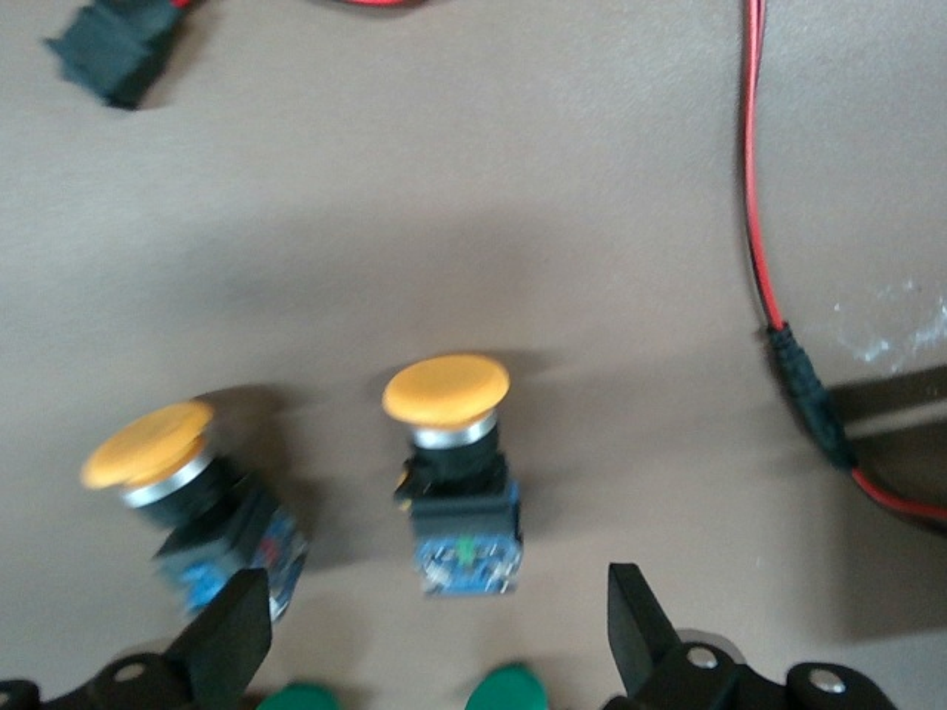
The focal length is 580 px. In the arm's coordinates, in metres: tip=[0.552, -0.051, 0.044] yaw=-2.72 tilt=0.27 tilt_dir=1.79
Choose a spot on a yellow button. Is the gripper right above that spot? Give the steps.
Yellow button: at (452, 474)
Going straight down, the gripper lands at: (450, 524)
Error right in the picture ≈ 0.001 m
Error up in the picture ≈ 0.018 m
Picture right, in the arm's axes = (cos(yaw), sin(yaw)) = (cos(-2.72), sin(-2.72)) = (-0.912, -0.409)
Picture up, in the arm's axes = (-sin(yaw), cos(yaw)) = (0.409, -0.912)
Move = error right × picture right + error up × picture up = 0.001 × (-0.912, -0.409) + 0.018 × (0.409, -0.912) = (0.006, -0.017) m
New position = tip + move = (0.552, -0.051) + (0.006, -0.017) = (0.558, -0.068) m
Length of the move = √(0.006² + (-0.017)²) = 0.018 m
Lined up (within 0.02 m)? 0.018 < 0.02, so yes
